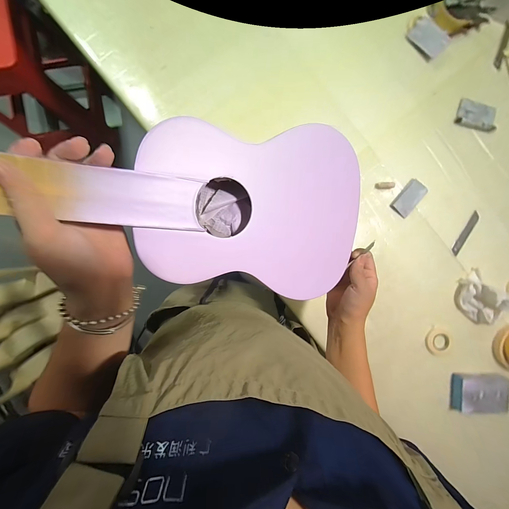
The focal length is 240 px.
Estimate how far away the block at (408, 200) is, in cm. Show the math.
Edge pixels: (421, 183), (396, 213)
Physical size ≈ 8.1 cm
Size in the image = √((421 − 396)² + (213 − 183)²) = 39 px
Depth = focal length × physical size ÷ size in the image = 240 × 8.1 ÷ 39 = 49.8 cm
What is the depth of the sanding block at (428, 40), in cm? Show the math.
Edge pixels: (413, 20), (444, 50)
Physical size ≈ 8.8 cm
Size in the image = √((444 − 413)² + (50 − 20)²) = 43 px
Depth = focal length × physical size ÷ size in the image = 240 × 8.8 ÷ 43 = 49.1 cm
